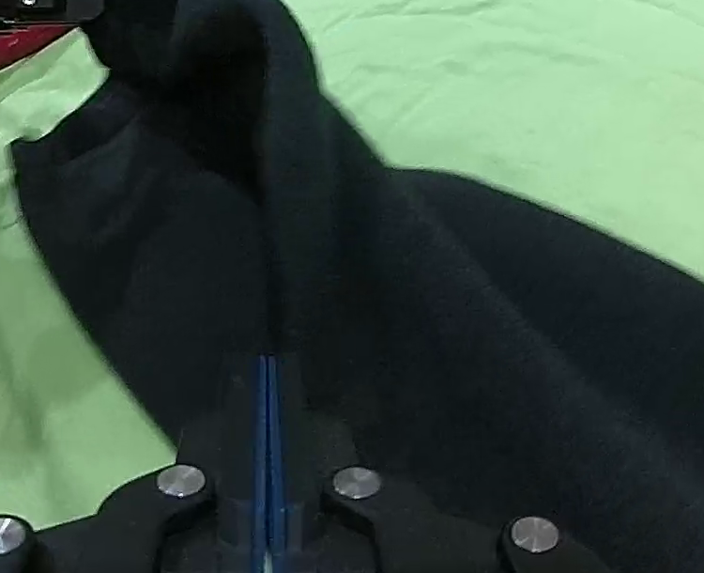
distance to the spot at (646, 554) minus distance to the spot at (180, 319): -3.9 inches
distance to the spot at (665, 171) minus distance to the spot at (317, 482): 4.9 inches
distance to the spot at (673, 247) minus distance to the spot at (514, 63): -2.7 inches
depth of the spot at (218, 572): 2.8 inches
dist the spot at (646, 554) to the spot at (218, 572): 4.5 inches
